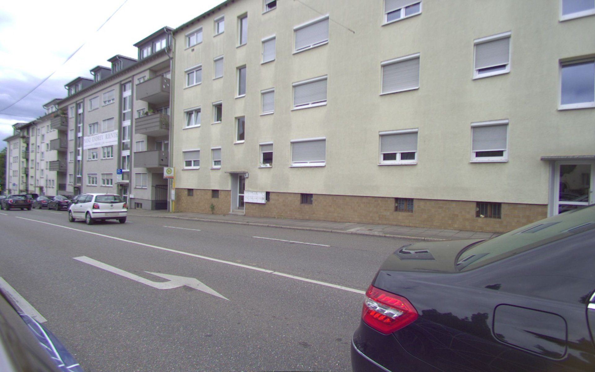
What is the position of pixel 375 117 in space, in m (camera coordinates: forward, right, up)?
(13.29, 3.53, 2.83)

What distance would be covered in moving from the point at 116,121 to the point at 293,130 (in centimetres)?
2302

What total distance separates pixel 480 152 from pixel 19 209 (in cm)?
3448

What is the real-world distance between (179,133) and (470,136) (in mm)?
19173

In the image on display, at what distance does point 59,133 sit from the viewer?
42.3 m

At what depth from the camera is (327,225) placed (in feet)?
45.0

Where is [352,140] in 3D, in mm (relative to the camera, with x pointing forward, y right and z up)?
(13925, 2677, 1961)

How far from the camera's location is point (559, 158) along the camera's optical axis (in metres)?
9.51

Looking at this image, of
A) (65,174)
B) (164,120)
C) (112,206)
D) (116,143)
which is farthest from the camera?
(65,174)

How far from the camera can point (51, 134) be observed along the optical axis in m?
44.5

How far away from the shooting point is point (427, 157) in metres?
11.9

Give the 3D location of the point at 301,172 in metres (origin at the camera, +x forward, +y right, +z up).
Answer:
(15.77, 0.42, 0.63)

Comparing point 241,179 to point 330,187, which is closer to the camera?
point 330,187

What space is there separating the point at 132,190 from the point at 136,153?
13.8ft

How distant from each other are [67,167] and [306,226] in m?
39.6

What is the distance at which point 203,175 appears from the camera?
2110 cm

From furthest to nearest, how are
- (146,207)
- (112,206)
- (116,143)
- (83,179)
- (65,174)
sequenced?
(65,174) > (83,179) > (116,143) > (146,207) > (112,206)

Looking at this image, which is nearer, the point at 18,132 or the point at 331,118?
the point at 331,118

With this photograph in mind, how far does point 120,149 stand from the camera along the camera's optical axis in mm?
29910

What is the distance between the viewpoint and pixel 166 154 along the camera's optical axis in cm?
2381

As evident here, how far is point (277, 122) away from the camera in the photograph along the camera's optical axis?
16.8 m

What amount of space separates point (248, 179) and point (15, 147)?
6858 cm
